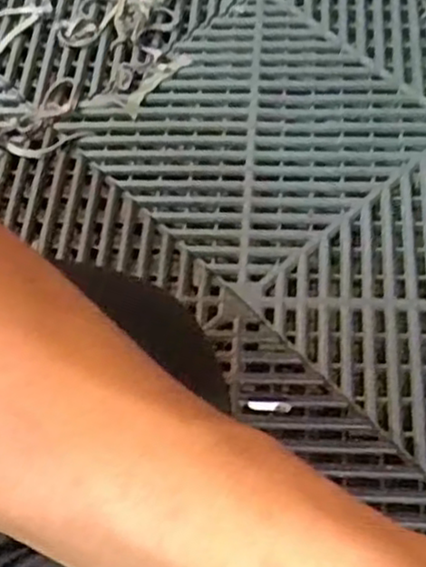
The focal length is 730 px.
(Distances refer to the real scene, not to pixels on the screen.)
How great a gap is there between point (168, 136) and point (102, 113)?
0.172 feet

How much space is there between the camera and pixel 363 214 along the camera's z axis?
463 millimetres

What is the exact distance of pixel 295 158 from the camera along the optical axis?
490 mm

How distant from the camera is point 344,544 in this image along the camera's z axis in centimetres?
16.0

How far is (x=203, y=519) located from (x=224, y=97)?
1.299 feet

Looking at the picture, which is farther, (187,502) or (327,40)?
(327,40)

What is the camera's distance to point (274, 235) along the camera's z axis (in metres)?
0.457

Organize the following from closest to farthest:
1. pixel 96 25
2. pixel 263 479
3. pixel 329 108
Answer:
pixel 263 479, pixel 329 108, pixel 96 25

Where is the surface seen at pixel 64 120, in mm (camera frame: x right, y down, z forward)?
(-102, -111, 523)

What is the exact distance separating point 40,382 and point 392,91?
15.39 inches

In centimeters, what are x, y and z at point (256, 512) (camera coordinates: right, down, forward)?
(1.1, 5.5, 17.1)

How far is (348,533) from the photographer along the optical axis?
163mm

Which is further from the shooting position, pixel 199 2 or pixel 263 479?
pixel 199 2

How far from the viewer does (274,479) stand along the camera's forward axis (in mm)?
177

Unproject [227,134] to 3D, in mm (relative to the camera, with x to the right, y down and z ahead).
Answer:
(11, -101, 507)

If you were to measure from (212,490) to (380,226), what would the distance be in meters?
0.314

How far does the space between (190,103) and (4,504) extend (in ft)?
1.246

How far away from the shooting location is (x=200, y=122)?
1.686 ft

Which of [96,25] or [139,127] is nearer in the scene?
[139,127]

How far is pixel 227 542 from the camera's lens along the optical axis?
0.560 ft

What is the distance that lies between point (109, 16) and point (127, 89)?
79mm

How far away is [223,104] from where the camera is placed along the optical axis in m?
0.520

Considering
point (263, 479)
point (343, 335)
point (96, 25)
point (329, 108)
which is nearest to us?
point (263, 479)
